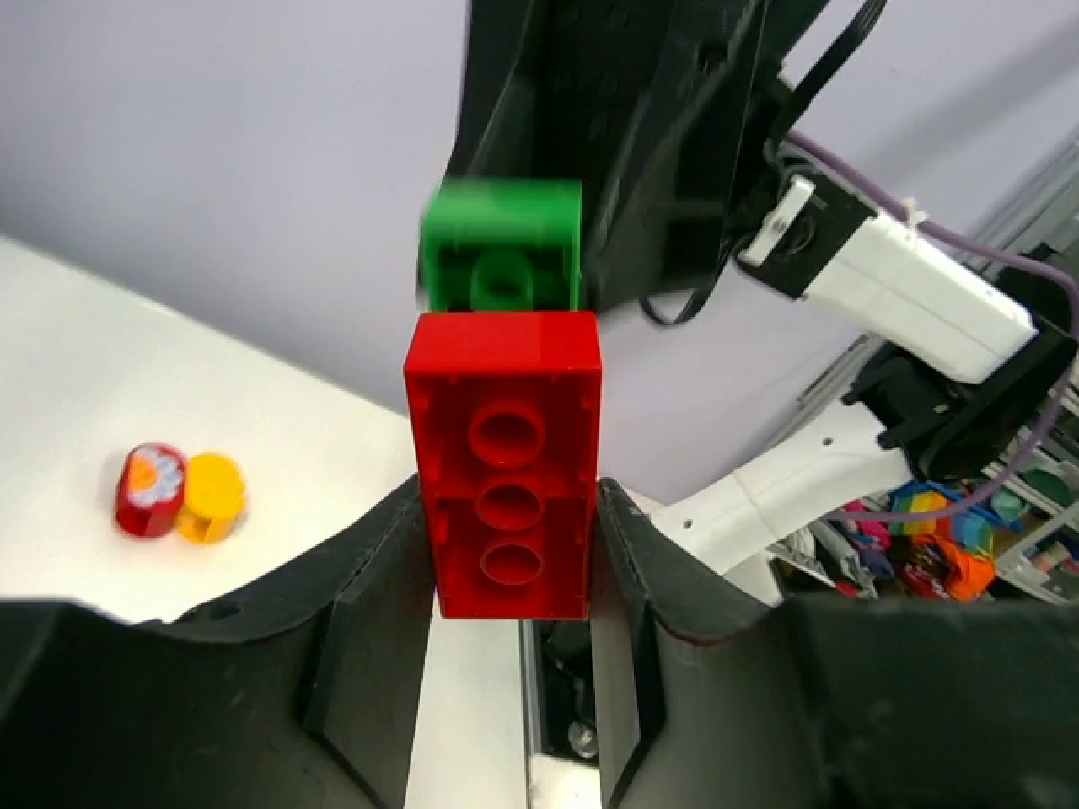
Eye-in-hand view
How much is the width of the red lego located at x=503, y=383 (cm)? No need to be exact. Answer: 3 cm
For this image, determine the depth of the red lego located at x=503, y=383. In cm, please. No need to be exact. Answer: 10 cm
